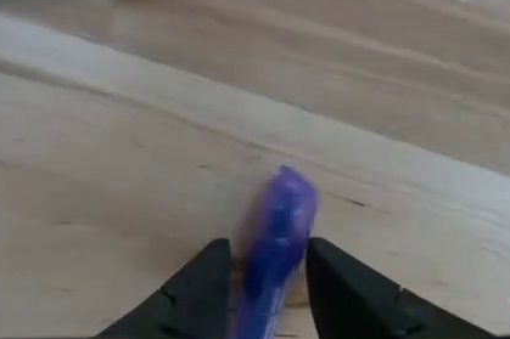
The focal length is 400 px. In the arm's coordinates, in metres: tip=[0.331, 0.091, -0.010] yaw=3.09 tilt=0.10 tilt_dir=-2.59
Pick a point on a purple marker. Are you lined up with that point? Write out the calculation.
Purple marker: pixel (282, 205)
Going straight down, the gripper lands at: (272, 253)
Gap right in the image ~ 0.001 m
Gap up in the image ~ 0.015 m
Image right, in the arm's axes = (cos(yaw), sin(yaw)) = (cos(3.09), sin(3.09)) = (-0.999, 0.052)
Image up, in the arm's axes = (-sin(yaw), cos(yaw)) = (-0.052, -0.999)
Move = gap right * image right + gap up * image up = 0.001 * (-0.999, 0.052) + 0.015 * (-0.052, -0.999) = (-0.002, -0.015) m
New position = tip + move = (0.331, 0.091) + (-0.002, -0.015) = (0.329, 0.076) m
Length of the move = sqrt((-0.002)**2 + (-0.015)**2) = 0.015 m
Lined up (within 0.02 m)? 0.015 < 0.02, so yes
